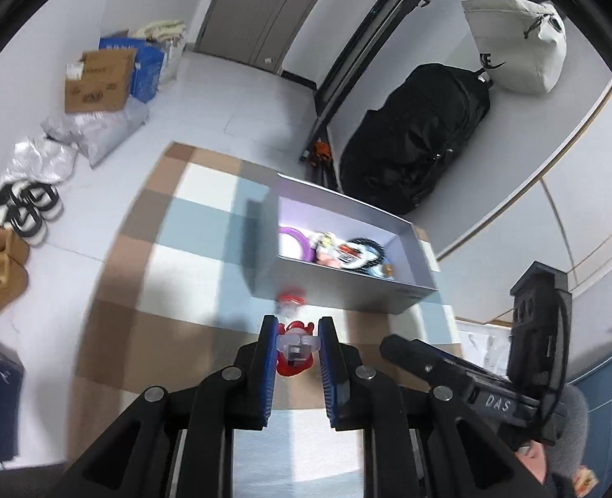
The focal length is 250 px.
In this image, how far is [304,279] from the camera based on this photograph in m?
0.197

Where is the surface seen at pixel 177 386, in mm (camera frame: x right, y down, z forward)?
(-89, 95, 142)

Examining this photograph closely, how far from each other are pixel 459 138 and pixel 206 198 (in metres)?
0.491

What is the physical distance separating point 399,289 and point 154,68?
131.7cm

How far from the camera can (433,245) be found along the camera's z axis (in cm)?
53.5

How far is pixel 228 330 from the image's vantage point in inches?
7.33

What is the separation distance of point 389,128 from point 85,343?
627 mm

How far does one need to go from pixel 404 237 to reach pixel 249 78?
196.1 centimetres

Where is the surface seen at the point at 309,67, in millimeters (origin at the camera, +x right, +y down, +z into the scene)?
(50, -1686, 1925)

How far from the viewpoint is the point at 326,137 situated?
134.9 centimetres

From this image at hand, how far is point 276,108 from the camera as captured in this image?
1.457 metres

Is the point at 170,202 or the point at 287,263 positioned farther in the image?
the point at 170,202

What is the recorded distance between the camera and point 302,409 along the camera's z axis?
17.3cm

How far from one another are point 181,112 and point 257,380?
4.346ft

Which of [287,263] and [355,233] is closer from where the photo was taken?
[287,263]

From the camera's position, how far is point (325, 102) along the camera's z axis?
5.739 ft

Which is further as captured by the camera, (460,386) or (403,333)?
(403,333)

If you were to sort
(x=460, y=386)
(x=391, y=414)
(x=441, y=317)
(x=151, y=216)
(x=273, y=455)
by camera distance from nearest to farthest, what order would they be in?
1. (x=391, y=414)
2. (x=460, y=386)
3. (x=273, y=455)
4. (x=151, y=216)
5. (x=441, y=317)

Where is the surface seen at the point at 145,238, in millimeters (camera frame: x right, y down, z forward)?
(-141, -11, 192)

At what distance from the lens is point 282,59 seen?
1.848 m

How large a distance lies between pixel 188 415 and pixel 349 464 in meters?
0.177

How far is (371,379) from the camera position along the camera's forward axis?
7.2 cm

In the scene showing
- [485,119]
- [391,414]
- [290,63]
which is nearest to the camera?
[391,414]
